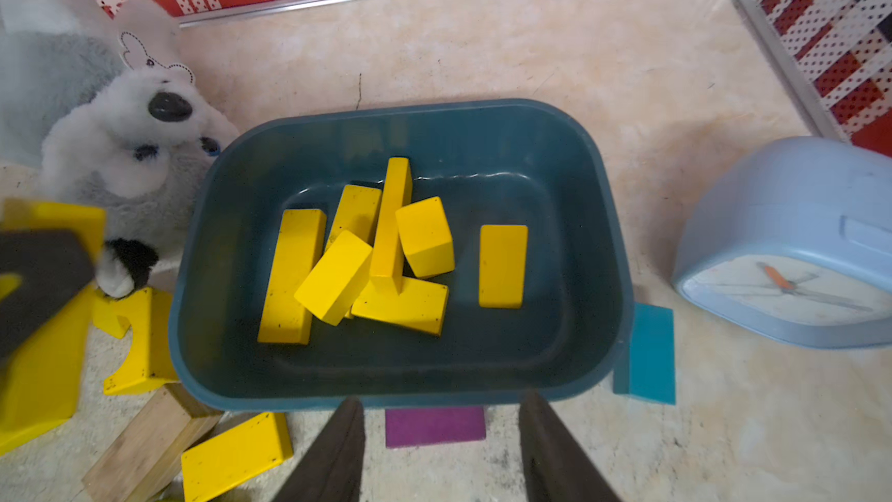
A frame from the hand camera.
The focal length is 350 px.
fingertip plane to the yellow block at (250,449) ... 66 mm
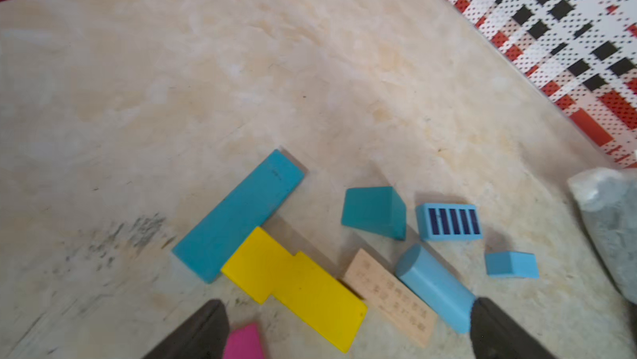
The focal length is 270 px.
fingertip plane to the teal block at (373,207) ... 106 mm
